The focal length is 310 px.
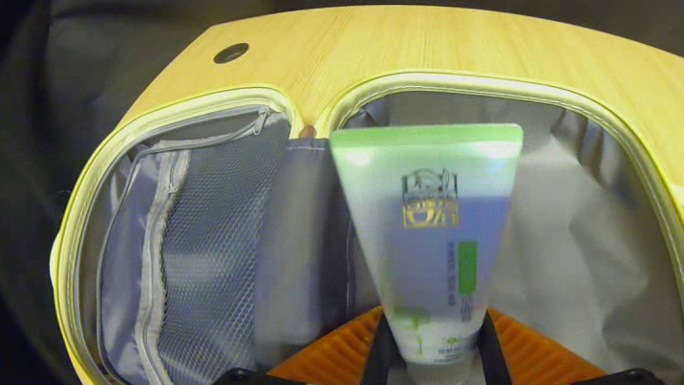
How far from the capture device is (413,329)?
0.330 ft

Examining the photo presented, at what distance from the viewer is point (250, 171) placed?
8.48 inches

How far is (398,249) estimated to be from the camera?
0.252 feet

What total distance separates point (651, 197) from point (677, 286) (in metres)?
0.073

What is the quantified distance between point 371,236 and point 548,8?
483mm

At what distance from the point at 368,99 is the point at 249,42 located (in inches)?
12.84

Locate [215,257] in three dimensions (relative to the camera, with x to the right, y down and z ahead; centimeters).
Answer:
(-8.7, 4.7, 18.8)

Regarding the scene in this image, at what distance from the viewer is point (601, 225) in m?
0.160

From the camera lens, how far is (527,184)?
194 mm

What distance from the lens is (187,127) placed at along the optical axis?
24.5 centimetres

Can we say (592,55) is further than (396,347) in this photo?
Yes

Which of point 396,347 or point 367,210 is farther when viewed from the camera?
point 396,347

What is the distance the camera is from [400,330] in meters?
0.104

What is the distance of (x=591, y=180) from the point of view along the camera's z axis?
0.581 ft

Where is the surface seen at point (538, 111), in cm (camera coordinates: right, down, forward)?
(13.8, -6.8, 17.9)

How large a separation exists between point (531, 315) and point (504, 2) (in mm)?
458

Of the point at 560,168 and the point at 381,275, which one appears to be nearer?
the point at 381,275
